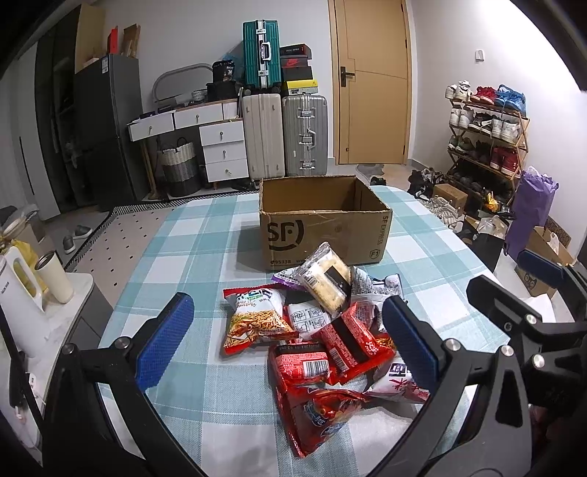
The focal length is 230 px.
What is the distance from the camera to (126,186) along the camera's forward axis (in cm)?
159.2

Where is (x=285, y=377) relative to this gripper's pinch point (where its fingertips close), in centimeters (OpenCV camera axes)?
(-0.1, 11.3, 6.4)

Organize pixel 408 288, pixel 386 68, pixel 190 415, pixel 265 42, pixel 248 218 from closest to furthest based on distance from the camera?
pixel 190 415 → pixel 408 288 → pixel 248 218 → pixel 265 42 → pixel 386 68

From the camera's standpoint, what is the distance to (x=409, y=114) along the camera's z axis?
2073 millimetres

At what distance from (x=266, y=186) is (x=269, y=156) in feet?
4.466

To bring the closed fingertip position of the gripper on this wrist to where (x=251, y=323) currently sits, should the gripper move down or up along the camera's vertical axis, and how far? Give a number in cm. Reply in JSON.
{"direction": "down", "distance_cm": 6.5}

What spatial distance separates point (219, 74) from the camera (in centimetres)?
133.7

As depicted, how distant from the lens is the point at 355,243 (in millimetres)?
332

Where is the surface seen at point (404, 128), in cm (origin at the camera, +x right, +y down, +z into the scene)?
(136.4, -119.9, 217.2)

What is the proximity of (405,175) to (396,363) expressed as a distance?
2280 millimetres

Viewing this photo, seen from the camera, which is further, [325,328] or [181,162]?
[181,162]

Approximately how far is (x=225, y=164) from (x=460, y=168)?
1956mm

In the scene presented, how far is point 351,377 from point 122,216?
201.8 cm

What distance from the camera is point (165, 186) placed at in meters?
1.802

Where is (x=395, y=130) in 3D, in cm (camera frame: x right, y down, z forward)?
(124.5, -115.0, 218.3)

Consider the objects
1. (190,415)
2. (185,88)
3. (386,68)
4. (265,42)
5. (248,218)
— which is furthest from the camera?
(386,68)

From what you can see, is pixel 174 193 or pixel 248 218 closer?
pixel 248 218

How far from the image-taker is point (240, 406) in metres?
0.185

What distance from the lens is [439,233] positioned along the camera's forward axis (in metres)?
0.426

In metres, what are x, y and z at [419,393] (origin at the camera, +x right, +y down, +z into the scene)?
(0.127, 0.154, 0.146)

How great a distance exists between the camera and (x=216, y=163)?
1.683 meters

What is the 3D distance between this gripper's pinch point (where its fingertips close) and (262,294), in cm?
14.3

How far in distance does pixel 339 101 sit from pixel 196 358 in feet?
7.682

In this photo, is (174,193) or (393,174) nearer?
(174,193)

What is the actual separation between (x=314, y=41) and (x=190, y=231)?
2.170m

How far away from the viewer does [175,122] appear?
1.426 m

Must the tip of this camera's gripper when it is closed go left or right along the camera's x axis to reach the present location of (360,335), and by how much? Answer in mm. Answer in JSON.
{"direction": "right", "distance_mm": 76}
